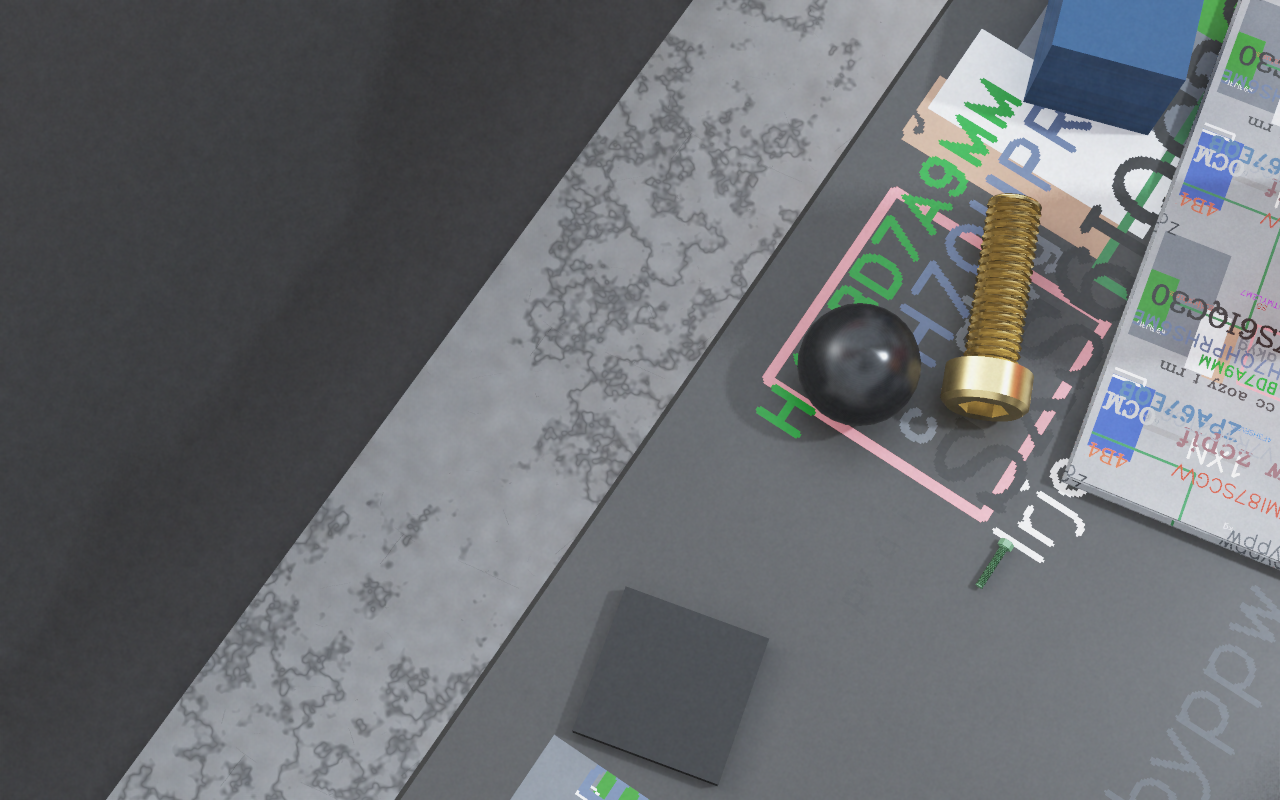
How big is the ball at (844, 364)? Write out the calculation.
Physical size ≈ 4.2 cm
Edges: (797, 364), (920, 364)
Apparent size = 920 − 797 = 123 px
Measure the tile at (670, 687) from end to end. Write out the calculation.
Physical size ≈ 5.2 cm
Edges: (644, 758), (698, 613)
Apparent size = √((698 − 644)² + (758 − 613)²) = 155 px
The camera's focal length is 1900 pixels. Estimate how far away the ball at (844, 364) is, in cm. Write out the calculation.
Distance from the camera = focal length × physical size / apparent size = 1900 × 4.2 / 123 = 64.9 cm
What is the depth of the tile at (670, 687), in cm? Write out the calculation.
Distance from the camera = focal length × physical size / apparent size = 1900 × 5.2 / 155 = 63.7 cm
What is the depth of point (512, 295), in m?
1.512
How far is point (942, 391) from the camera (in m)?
0.664
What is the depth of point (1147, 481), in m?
0.665
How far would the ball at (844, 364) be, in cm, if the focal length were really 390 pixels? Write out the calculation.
Distance from the camera = focal length × physical size / apparent size = 390 × 4.2 / 123 = 13.3 cm
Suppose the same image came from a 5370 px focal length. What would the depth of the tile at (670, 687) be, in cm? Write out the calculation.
Distance from the camera = focal length × physical size / apparent size = 5370 × 5.2 / 155 = 180.2 cm
